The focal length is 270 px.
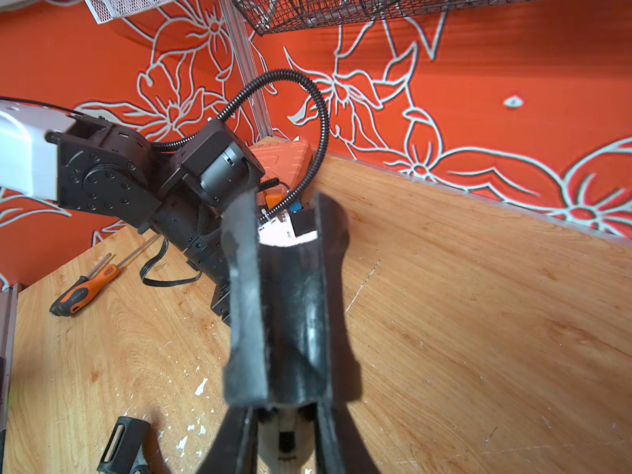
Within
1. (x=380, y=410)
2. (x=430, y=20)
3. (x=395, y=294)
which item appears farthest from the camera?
(x=430, y=20)

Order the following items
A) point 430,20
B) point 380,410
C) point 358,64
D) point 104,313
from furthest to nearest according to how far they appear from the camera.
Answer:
point 358,64 > point 104,313 > point 430,20 > point 380,410

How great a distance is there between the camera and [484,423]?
0.879ft

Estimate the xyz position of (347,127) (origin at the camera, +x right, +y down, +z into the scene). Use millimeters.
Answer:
(69, -237, 622)

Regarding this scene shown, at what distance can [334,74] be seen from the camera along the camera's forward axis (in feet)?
1.86

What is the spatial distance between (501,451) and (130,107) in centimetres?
82.3

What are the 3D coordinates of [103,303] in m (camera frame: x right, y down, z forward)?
(-0.388, 0.114, 0.444)

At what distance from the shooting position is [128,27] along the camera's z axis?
52.4 cm

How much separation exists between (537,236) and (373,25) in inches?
15.63

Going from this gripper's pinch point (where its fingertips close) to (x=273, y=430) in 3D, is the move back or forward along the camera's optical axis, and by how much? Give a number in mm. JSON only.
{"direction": "back", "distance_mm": 29}

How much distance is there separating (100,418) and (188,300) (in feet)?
0.56

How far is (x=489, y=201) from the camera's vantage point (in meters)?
0.47

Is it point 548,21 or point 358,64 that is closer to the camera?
point 548,21

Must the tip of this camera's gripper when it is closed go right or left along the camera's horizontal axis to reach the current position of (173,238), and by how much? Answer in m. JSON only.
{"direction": "left", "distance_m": 0.132}

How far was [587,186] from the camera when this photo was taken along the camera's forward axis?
1.296 feet

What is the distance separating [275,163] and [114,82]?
40.2 cm

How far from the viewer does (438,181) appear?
0.54 metres

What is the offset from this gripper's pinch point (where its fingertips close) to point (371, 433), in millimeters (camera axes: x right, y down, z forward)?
(63, 131, 176)

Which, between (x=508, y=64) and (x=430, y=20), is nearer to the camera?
(x=508, y=64)

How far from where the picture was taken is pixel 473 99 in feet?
1.39

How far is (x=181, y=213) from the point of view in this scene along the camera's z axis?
23.9 centimetres

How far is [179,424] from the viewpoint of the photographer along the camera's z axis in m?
0.30

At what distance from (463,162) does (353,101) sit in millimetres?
244

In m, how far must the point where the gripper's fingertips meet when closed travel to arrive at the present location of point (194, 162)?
0.19

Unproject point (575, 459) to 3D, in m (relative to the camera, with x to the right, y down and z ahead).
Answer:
(0.209, 0.169, 0.246)

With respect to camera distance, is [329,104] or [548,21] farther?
[329,104]

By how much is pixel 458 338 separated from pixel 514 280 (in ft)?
0.36
